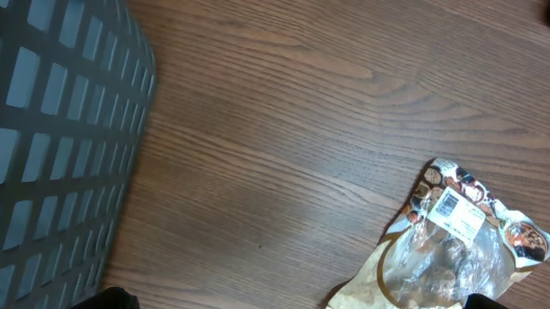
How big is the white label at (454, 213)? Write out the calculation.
True span ≈ 4.8 cm
Edges: (438, 202), (478, 230)
Span in pixels = √((478 − 438)² + (230 − 202)²) = 49 px
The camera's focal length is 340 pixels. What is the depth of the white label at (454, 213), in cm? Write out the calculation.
Distance from the camera = focal length × true span ÷ span in pixels = 340 × 4.8 ÷ 49 = 33.3 cm
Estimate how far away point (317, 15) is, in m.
0.360
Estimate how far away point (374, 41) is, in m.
0.364
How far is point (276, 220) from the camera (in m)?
0.370
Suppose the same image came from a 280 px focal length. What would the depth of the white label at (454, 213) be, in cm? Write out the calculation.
Distance from the camera = focal length × true span ÷ span in pixels = 280 × 4.8 ÷ 49 = 27.4 cm
